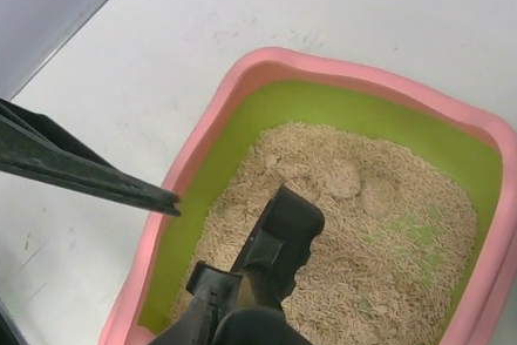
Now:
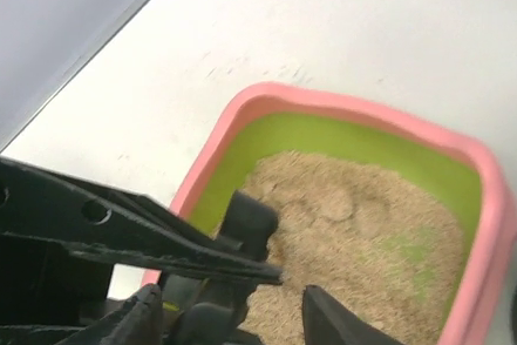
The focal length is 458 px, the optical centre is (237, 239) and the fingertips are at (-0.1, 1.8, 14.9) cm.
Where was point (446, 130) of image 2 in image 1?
[465, 105]
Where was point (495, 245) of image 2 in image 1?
[512, 232]
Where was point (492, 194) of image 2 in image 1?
[512, 176]
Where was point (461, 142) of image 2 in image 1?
[480, 119]
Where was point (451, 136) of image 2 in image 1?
[471, 112]
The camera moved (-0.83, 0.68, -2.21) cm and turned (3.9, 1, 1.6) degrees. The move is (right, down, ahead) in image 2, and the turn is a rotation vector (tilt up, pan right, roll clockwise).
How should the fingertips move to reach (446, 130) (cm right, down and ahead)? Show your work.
Match in image 1: (465, 105)
Lens distortion: small
With the camera's turn undone = (465, 105) rotated by (-3.9, -1, -1.6) degrees = (448, 133)
Disparity in y = 133 - 130 = 3 px, too small to triangulate
Depth ≈ 33.9 cm
Right of the camera = (x - centre x) × depth / focal length = (446 - 237) × 33.9 / 458 = 15.5 cm
Down from the camera = (y - centre y) × depth / focal length = (130 - 239) × 33.9 / 458 = -8.1 cm
Offset = (right, down, depth) - fingertips = (15.5, -8.1, 33.9) - (-0.1, 1.8, 14.9) = (15.6, -9.9, 19.0) cm
Is that point where the fingertips would close? no
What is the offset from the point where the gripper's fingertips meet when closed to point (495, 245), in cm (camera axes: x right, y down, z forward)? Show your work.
Match in image 1: (512, 232)
Lens distortion: small
With the camera's turn undone = (512, 232) rotated by (-3.9, -1, -1.6) degrees = (502, 256)
Disparity in y = 256 - 245 = 11 px
Pixels from centre = 256 - 239 = 17 px
Depth = (focal length × move down - pixels from centre × move ahead) / disparity = (458 × 0.68 - 17 × (-2.21)) / 11 = (311.44 - (-37.57)) / 11 = 349.01 / 11 = 31.7 cm
Right of the camera ≈ 18.0 cm
Down from the camera ≈ 0.5 cm
Offset = (right, down, depth) - fingertips = (18.0, 0.5, 31.7) - (-0.1, 1.8, 14.9) = (18.1, -1.3, 16.8) cm
Is that point where the fingertips would close? no
